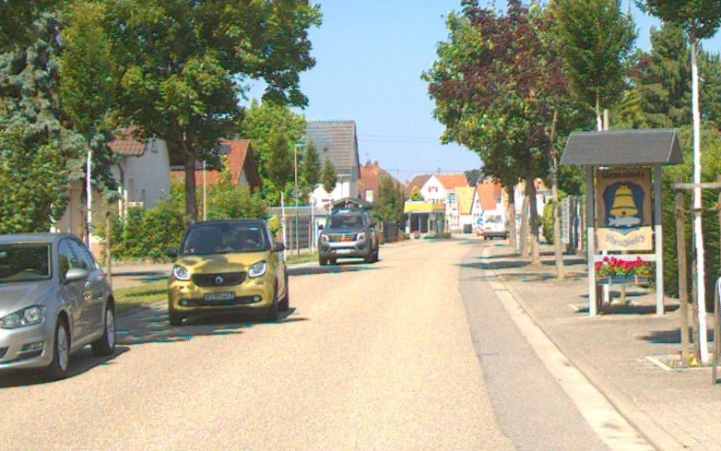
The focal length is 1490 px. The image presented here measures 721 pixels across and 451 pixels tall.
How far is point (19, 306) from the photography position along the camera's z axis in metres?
15.0

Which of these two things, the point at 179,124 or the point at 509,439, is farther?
the point at 179,124

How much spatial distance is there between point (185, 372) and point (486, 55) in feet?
73.0

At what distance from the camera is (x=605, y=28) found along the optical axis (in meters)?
24.7

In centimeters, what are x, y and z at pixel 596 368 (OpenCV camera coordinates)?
(241, 139, 1507)

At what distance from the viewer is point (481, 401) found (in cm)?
1254

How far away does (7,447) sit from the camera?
1073 cm

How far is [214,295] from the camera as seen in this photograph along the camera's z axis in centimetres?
2293

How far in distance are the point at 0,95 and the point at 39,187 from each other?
6.27 meters

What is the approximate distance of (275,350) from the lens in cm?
1746

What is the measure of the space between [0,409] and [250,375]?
2.66 meters

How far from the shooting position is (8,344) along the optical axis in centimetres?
1477

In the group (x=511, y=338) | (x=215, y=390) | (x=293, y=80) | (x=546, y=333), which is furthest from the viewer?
(x=293, y=80)

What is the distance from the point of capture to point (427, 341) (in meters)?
18.6

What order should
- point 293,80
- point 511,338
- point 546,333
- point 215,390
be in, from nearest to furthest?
1. point 215,390
2. point 511,338
3. point 546,333
4. point 293,80

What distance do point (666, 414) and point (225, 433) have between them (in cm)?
336

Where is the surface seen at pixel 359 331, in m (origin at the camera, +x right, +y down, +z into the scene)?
(-0.01, 1.37, 20.30)

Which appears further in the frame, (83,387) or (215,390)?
(83,387)

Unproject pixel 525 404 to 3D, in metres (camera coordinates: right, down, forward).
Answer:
(1.38, 1.42, 12.38)

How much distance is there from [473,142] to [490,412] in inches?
1239

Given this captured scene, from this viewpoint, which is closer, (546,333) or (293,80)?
(546,333)

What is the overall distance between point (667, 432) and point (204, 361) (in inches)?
287

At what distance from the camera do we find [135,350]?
1853 centimetres
